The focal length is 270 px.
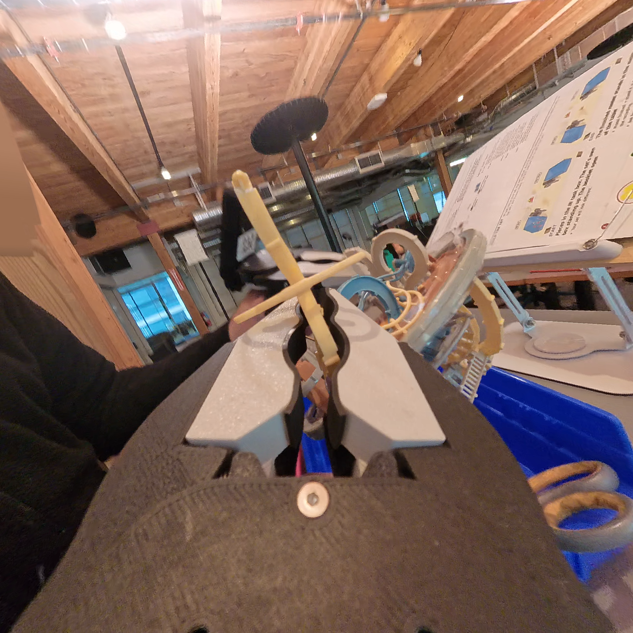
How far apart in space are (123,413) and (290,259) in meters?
0.389

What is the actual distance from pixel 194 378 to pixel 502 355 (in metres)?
0.516

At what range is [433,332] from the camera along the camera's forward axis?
14.4 centimetres

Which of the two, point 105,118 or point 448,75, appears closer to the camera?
point 105,118

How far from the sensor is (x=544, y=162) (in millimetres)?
379

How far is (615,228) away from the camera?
10.83 inches

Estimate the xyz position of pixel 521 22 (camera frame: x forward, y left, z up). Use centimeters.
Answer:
(396.0, -306.0, 437.7)

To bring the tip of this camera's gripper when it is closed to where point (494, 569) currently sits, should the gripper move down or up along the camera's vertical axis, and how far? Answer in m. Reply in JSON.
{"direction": "down", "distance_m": 0.054}

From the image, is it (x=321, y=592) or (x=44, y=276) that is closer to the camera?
(x=321, y=592)

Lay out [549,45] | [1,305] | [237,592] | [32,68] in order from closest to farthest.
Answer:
[237,592]
[1,305]
[32,68]
[549,45]

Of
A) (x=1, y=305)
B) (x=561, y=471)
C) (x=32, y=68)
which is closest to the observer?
(x=561, y=471)

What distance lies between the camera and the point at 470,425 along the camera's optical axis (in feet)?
0.220

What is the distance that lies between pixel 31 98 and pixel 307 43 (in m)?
2.636

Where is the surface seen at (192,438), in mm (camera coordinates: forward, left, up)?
(64, 30, -29)

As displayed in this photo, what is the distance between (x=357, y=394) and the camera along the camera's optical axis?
75mm

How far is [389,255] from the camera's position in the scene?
29.5 centimetres

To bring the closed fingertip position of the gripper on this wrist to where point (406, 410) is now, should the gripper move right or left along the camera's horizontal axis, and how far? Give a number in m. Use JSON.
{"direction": "right", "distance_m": 0.023}

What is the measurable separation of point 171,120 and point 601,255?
13.940 ft

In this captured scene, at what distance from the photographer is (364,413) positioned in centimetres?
7.0

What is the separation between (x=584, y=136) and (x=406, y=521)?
0.517 metres

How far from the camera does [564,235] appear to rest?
0.316 meters

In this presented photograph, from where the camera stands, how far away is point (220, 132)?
12.427ft

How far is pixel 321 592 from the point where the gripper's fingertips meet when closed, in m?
0.126

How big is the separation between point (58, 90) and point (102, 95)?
1.320 ft

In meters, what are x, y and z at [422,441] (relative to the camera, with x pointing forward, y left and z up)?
(0.064, -0.026, -0.030)

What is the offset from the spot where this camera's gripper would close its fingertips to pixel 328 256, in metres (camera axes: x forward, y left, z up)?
(0.156, -0.014, 0.055)

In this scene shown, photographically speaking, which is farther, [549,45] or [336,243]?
[549,45]
